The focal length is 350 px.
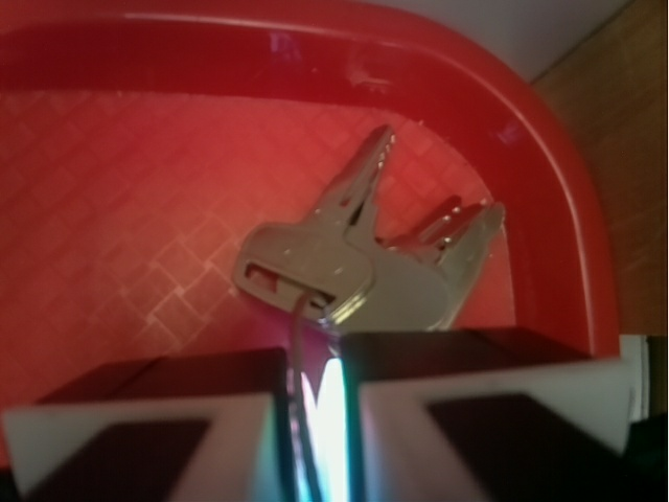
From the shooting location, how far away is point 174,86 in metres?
0.078

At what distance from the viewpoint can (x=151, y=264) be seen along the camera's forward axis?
73 mm

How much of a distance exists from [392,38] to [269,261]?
5.6 centimetres

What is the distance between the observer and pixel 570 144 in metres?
0.078

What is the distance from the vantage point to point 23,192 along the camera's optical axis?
6.9 centimetres

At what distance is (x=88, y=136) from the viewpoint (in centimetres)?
7.4

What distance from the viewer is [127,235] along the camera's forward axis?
2.85 inches

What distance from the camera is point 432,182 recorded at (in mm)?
87

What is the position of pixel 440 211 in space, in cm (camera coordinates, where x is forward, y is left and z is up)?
(8.6, -3.1, 1.1)

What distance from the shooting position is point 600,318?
0.072 m

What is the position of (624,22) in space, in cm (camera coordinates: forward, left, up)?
(6.8, -7.1, 5.4)

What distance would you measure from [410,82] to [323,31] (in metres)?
0.024

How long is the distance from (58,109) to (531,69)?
4.78 inches

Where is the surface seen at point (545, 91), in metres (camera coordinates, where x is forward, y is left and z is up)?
(0.092, -0.064, 0.047)

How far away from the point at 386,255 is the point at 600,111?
0.065 metres

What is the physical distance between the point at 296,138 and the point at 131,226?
4.3cm

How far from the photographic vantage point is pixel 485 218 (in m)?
0.083

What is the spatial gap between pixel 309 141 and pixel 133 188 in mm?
42
